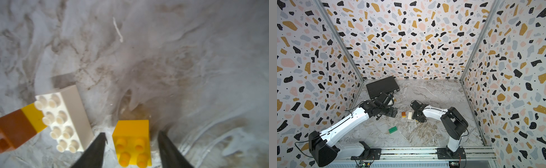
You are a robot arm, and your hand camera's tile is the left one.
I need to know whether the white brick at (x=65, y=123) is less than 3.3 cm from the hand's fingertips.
No.

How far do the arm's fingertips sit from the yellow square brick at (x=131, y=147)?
12 mm.

